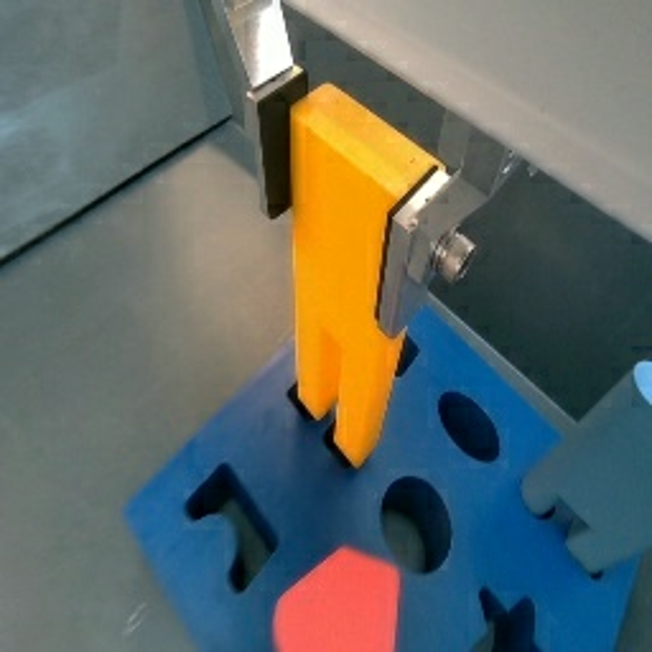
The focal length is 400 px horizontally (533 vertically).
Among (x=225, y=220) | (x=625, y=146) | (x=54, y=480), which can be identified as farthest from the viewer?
(x=225, y=220)

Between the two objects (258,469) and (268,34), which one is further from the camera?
(258,469)

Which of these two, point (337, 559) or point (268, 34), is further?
point (337, 559)

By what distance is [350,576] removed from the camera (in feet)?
0.558

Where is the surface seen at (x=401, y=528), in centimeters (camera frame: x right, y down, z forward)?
(5.7, 10.5, 27.3)

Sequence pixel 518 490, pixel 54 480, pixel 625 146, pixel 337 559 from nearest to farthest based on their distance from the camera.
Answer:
1. pixel 625 146
2. pixel 337 559
3. pixel 518 490
4. pixel 54 480

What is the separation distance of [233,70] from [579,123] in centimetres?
45.9

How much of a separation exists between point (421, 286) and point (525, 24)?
66 millimetres

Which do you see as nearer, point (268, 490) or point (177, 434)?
point (268, 490)

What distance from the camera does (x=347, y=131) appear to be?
12.8cm

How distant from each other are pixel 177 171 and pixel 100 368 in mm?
190

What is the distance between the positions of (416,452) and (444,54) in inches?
8.19

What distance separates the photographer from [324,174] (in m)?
0.133

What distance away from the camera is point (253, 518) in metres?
0.253

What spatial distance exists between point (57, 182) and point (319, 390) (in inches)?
12.50

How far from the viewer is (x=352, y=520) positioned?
0.759 feet

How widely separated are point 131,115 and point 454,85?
42.2 centimetres

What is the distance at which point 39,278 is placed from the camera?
0.348 m

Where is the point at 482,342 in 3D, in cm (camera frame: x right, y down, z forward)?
(15.1, 1.2, 36.5)

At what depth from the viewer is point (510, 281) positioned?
1.103ft

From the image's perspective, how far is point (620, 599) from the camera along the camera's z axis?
0.740ft

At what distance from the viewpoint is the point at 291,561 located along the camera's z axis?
0.218 m

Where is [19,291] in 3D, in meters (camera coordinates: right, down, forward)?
(-0.259, -0.022, 0.340)
